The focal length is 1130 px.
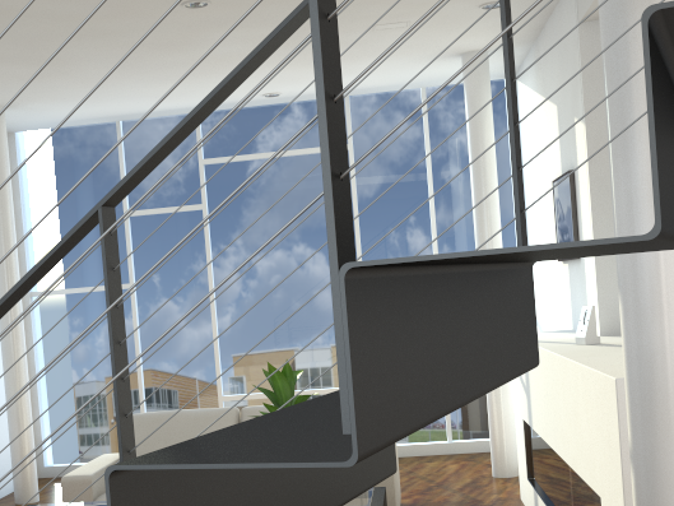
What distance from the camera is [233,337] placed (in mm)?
7619

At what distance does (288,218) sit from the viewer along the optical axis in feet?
25.0

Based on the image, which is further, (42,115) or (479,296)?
(42,115)

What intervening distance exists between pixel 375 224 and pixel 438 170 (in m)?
0.54

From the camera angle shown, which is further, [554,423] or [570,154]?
[570,154]

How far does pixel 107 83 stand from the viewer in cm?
636

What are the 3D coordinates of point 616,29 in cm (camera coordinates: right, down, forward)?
(57, -45, 244)

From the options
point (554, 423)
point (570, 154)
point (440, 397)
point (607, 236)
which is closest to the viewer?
point (440, 397)

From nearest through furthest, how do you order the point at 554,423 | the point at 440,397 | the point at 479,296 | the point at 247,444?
the point at 247,444 → the point at 440,397 → the point at 479,296 → the point at 554,423

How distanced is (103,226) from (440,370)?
0.97 m

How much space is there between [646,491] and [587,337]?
2173mm

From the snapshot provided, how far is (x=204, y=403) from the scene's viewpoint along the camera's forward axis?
7613 millimetres

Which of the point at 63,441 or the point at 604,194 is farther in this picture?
the point at 63,441

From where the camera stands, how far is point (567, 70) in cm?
545

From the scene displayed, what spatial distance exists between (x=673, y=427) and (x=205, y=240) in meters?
5.48

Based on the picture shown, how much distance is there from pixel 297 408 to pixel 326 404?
0.14 feet

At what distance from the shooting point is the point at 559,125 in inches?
228

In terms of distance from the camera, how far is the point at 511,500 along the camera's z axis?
580cm

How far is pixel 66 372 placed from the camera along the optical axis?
25.2 feet

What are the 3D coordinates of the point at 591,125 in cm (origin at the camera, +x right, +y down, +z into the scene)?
(109, -54, 508)

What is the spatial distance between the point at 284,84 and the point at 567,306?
2229 millimetres

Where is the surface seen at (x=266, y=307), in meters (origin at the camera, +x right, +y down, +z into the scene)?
(-0.47, 0.37, 7.61)

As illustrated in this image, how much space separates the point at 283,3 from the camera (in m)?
5.03
